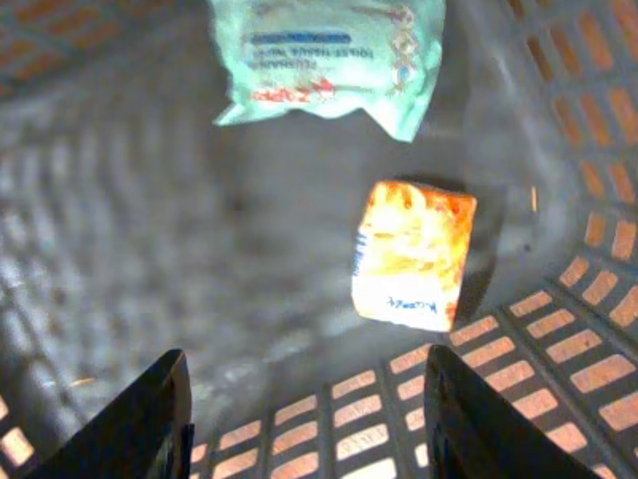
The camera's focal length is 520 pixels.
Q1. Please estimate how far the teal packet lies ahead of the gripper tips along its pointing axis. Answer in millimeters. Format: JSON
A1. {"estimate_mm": 193}

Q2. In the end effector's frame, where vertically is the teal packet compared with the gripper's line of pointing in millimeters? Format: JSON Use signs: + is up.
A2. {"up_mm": 20}

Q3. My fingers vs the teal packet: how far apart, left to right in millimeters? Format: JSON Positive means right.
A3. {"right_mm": 9}

